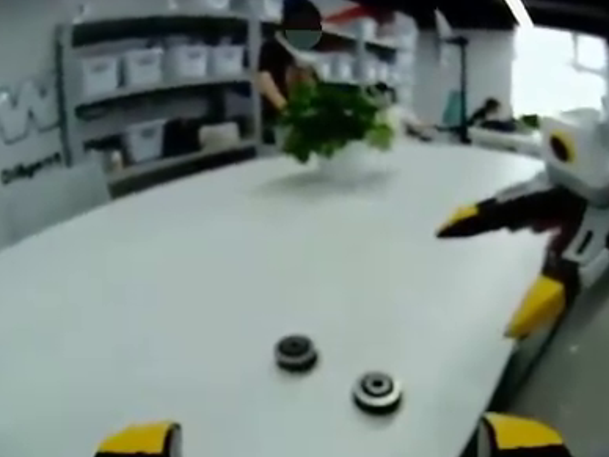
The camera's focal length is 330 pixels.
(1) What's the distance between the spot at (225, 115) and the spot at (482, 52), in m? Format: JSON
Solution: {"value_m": 4.043}
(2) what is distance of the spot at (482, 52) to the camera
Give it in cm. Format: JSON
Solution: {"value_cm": 416.0}
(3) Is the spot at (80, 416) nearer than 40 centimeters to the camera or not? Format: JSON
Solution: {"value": true}
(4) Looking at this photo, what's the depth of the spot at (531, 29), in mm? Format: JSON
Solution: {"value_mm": 3494}
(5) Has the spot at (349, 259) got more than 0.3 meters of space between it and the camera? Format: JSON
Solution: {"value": true}
